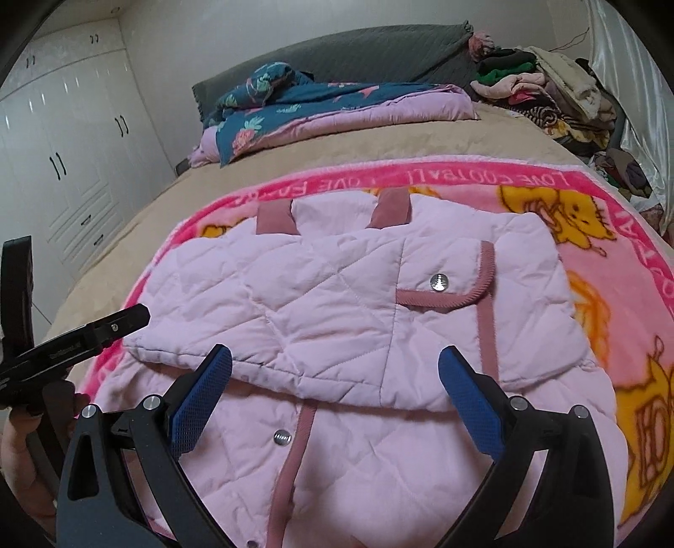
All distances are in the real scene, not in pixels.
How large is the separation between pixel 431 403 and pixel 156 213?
1174 millimetres

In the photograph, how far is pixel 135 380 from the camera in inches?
8.79

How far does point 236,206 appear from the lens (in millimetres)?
540

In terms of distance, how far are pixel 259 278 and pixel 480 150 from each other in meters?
0.68

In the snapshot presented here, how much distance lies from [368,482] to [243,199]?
0.58m

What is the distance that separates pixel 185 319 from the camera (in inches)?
8.70

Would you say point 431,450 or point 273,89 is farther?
point 273,89

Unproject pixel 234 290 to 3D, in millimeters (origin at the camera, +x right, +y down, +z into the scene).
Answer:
(-93, 13, 226)

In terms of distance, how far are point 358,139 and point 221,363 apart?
907 millimetres

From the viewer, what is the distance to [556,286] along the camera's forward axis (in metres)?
0.17

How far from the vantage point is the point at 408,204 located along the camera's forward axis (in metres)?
0.32

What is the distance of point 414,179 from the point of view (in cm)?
46.0

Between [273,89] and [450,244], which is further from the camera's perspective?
[273,89]

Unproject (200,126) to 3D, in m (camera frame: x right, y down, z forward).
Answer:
(-1.275, -1.416, 1.893)

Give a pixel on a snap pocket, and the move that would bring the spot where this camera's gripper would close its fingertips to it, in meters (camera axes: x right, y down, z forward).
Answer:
(440,283), offset (0.079, -0.031, 0.056)

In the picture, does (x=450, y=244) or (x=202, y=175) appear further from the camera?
(x=202, y=175)

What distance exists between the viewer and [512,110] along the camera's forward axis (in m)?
0.98

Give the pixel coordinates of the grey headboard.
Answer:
(371, 51)

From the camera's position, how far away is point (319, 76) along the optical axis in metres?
1.40
